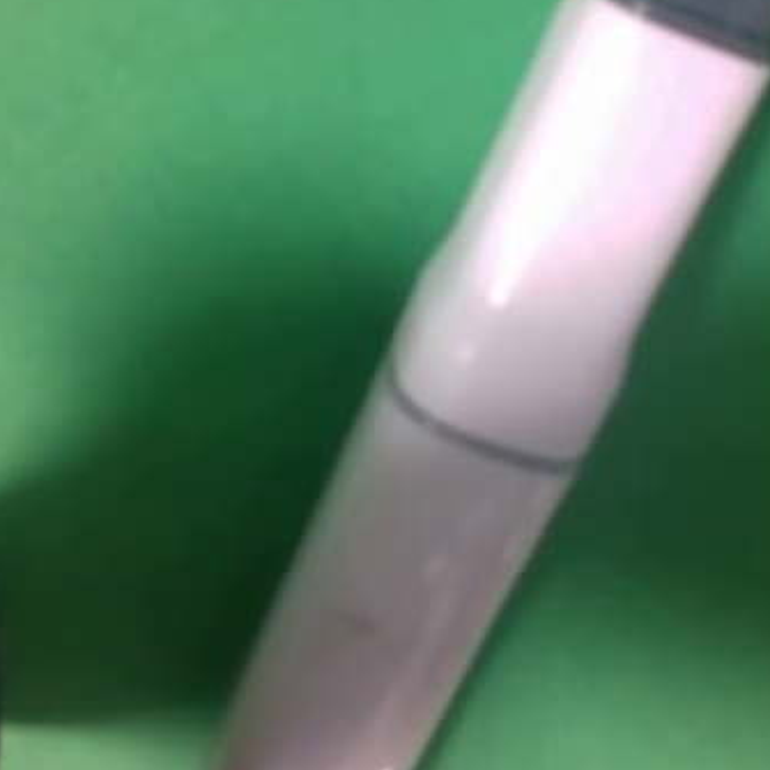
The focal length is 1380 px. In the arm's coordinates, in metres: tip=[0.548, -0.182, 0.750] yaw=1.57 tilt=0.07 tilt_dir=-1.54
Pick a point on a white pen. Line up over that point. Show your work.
White pen: pixel (495, 391)
Going straight down, the gripper lands at: (515, 605)
Offset right in the picture ≈ -0.002 m
Offset up in the picture ≈ 0.028 m
Picture right, in the arm's axes = (cos(yaw), sin(yaw)) = (cos(1.57), sin(1.57)) = (0.001, 1.000)
Picture up, in the arm's axes = (-sin(yaw), cos(yaw)) = (-1.000, 0.001)
Move = offset right · picture right + offset up · picture up = -0.002 · (0.001, 1.000) + 0.028 · (-1.000, 0.001) = (-0.028, -0.002) m
Goal = tip + move = (0.548, -0.182) + (-0.028, -0.002) = (0.520, -0.184) m
Distance to move = √((-0.028)² + (-0.002)²) = 0.028 m
Lined up to begin with (within 0.02 m)? 0.028 ≥ 0.02, so no
